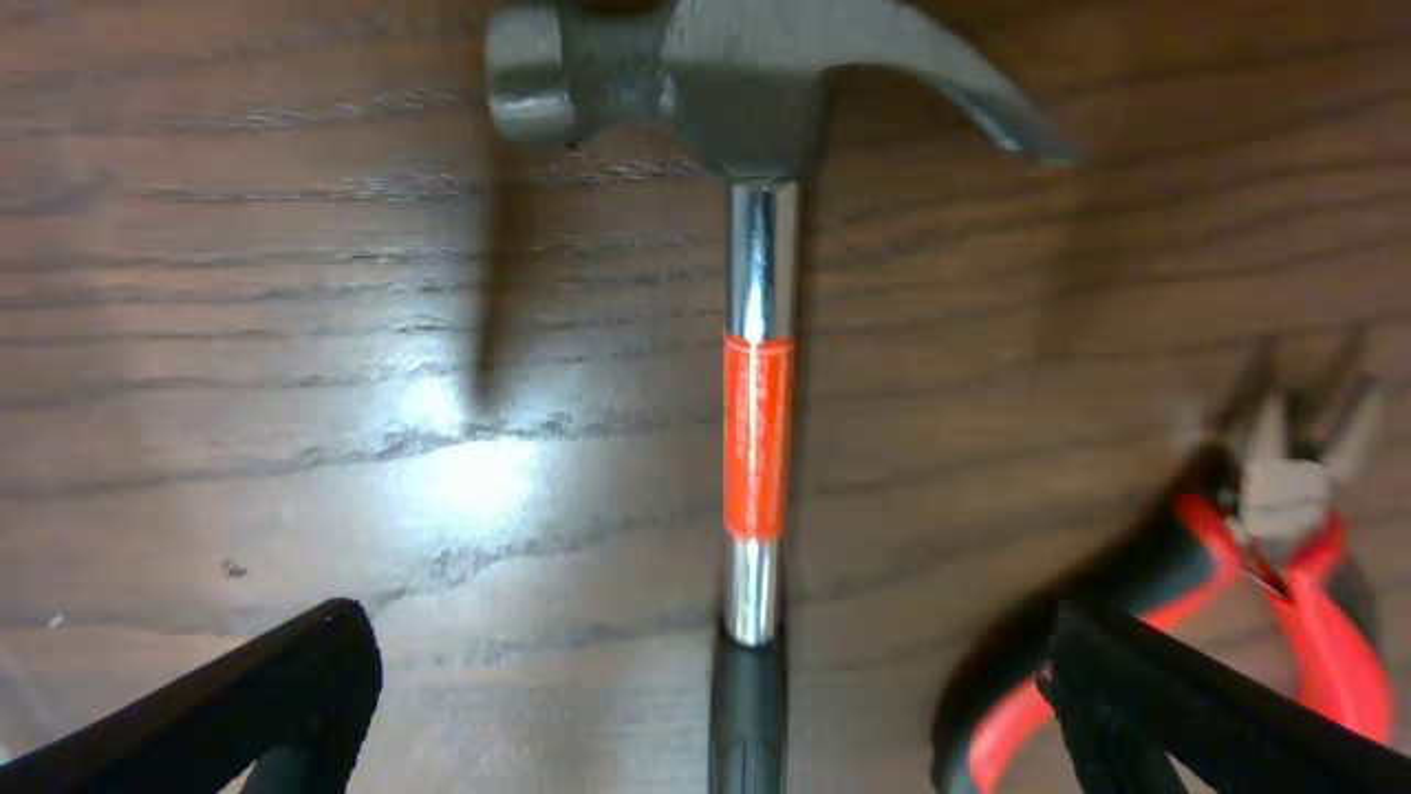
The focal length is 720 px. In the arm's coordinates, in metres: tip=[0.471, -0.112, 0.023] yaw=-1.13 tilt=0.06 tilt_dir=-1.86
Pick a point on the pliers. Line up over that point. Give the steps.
Pliers: pixel (1251, 526)
Where the gripper would land: (689, 505)
Error right in the picture: about 0.092 m
Error up in the picture: about 0.003 m
Picture right, in the arm's axes = (cos(yaw), sin(yaw)) = (cos(-1.13), sin(-1.13)) = (0.427, -0.904)
Picture up, in the arm's axes = (-sin(yaw), cos(yaw)) = (0.904, 0.427)
Move = error right * picture right + error up * picture up = 0.092 * (0.427, -0.904) + 0.003 * (0.904, 0.427) = (0.042, -0.082) m
Goal = tip + move = (0.471, -0.112) + (0.042, -0.082) = (0.513, -0.194) m
Length of the move = sqrt(0.042^2 + (-0.082)^2) = 0.092 m
Lined up already (within 0.02 m)? 0.092 >= 0.02, so no
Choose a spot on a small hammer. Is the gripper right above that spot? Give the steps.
Small hammer: pixel (713, 67)
Where the gripper would land: (689, 505)
Error right in the picture: about 0.002 m
Error up in the picture: about 0.071 m
Picture right, in the arm's axes = (cos(yaw), sin(yaw)) = (cos(-1.13), sin(-1.13)) = (0.427, -0.904)
Picture up, in the arm's axes = (-sin(yaw), cos(yaw)) = (0.904, 0.427)
Move = error right * picture right + error up * picture up = 0.002 * (0.427, -0.904) + 0.071 * (0.904, 0.427) = (0.065, 0.029) m
Goal = tip + move = (0.471, -0.112) + (0.065, 0.029) = (0.536, -0.083) m
Length of the move = sqrt(0.065^2 + 0.029^2) = 0.071 m
Lined up (within 0.02 m)? 0.071 >= 0.02, so no
